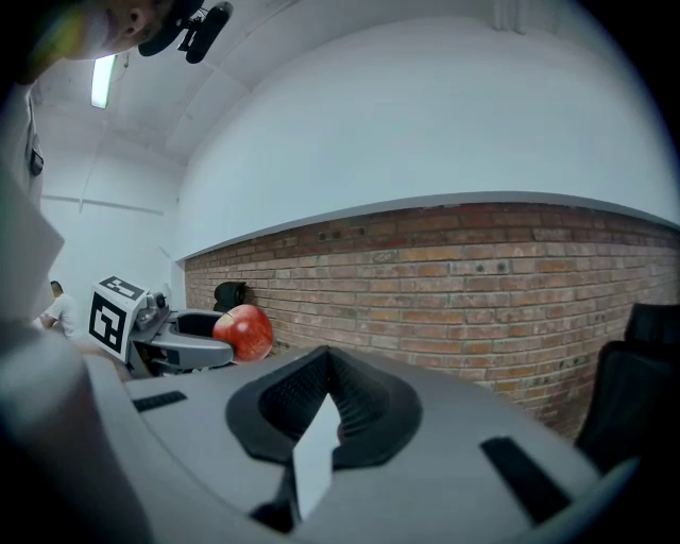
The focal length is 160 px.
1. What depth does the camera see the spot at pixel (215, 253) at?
About 1235 millimeters
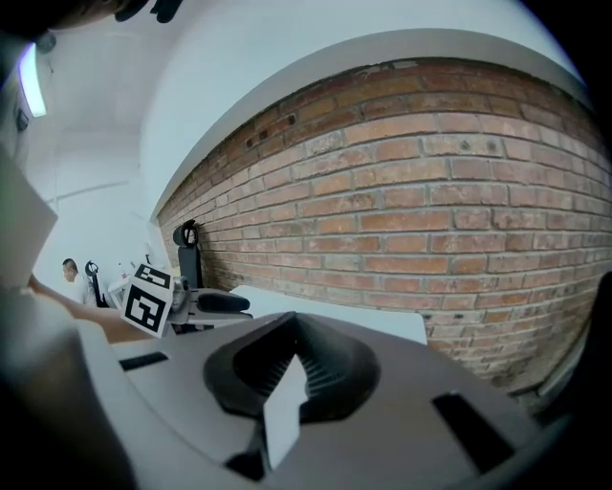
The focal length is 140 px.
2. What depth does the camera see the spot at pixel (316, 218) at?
About 429 millimeters
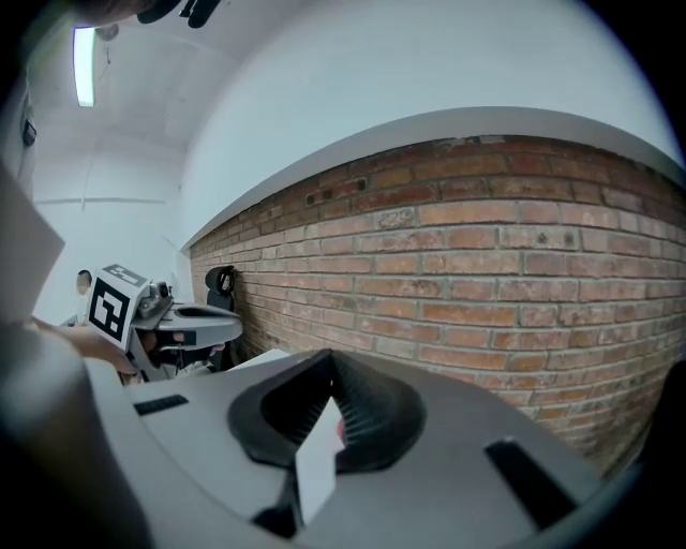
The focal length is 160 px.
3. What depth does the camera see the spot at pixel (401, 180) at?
About 366 millimeters
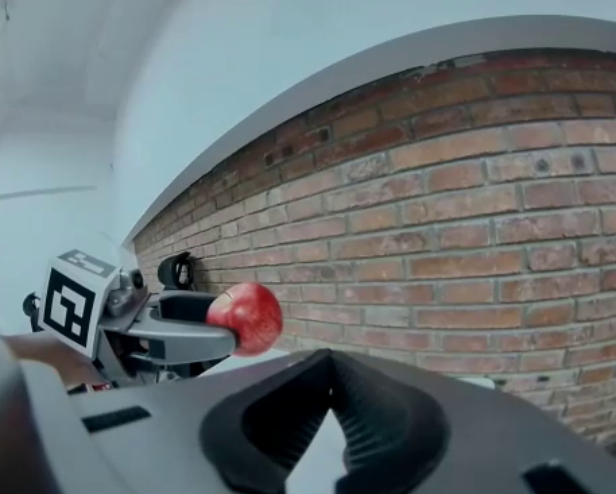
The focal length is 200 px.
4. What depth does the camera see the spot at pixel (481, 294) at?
About 306 millimeters
